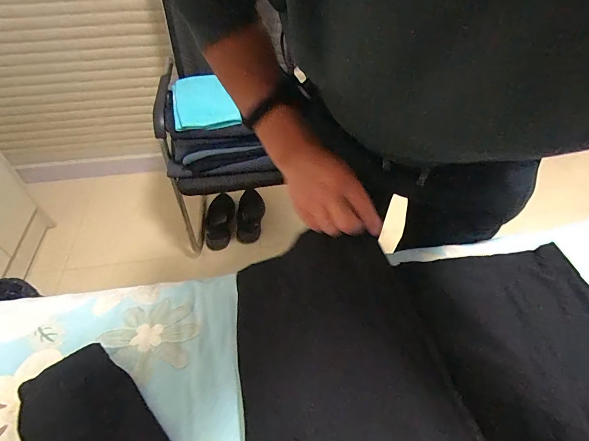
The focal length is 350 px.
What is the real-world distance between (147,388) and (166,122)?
0.766m

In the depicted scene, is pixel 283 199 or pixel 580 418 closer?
pixel 580 418

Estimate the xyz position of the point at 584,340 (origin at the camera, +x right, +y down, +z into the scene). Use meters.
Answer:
(0.440, 0.182, 0.523)

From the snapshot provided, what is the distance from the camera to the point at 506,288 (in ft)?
1.923

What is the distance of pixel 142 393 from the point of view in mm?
498

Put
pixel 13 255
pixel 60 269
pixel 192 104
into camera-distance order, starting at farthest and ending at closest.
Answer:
pixel 60 269 → pixel 13 255 → pixel 192 104

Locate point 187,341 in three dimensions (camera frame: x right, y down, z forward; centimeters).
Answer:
(-17.1, 19.5, 55.6)

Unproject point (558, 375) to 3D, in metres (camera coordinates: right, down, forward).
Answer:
(0.375, 0.221, 0.491)

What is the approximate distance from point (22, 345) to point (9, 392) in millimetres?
79

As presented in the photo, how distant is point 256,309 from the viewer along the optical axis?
0.541 meters

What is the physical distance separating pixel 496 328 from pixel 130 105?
7.135 ft

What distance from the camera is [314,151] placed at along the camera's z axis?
47.3 centimetres

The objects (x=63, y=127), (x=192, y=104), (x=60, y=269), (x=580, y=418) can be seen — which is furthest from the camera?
(x=63, y=127)

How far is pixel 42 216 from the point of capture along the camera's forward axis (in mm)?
1417

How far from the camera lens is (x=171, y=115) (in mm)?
1025

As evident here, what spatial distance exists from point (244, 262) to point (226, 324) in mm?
827

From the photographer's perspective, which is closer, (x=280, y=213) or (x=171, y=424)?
(x=171, y=424)

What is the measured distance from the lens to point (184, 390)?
1.660ft

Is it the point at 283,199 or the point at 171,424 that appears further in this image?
the point at 283,199

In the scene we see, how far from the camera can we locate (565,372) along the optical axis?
0.494 m

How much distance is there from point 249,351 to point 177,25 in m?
1.112

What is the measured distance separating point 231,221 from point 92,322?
87.9 cm

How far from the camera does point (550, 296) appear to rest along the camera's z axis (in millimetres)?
573
